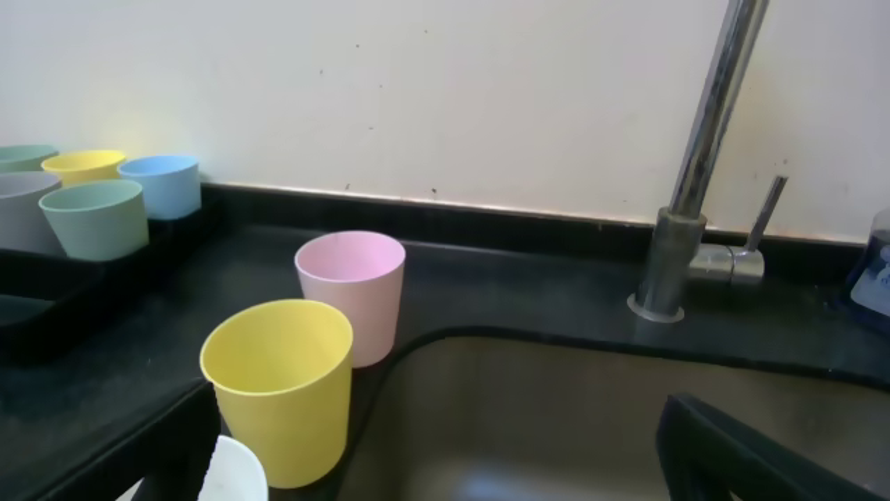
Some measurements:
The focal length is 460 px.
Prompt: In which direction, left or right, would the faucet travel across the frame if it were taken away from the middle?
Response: Right

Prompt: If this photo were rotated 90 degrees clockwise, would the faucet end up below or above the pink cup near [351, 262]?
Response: Below

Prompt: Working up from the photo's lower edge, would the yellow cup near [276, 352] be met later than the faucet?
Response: No

